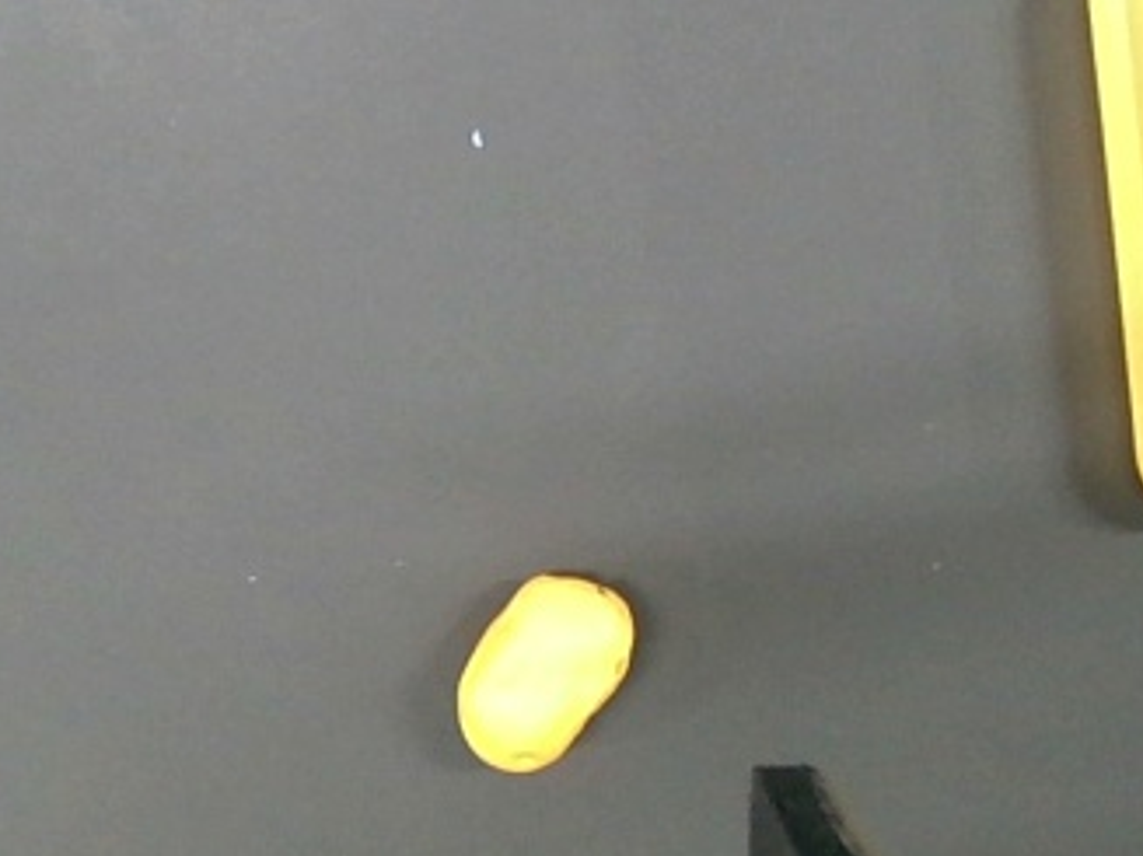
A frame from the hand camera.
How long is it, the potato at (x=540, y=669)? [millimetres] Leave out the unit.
92
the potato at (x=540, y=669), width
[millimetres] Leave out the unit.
61
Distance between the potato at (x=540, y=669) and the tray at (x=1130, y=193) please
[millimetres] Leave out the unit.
313
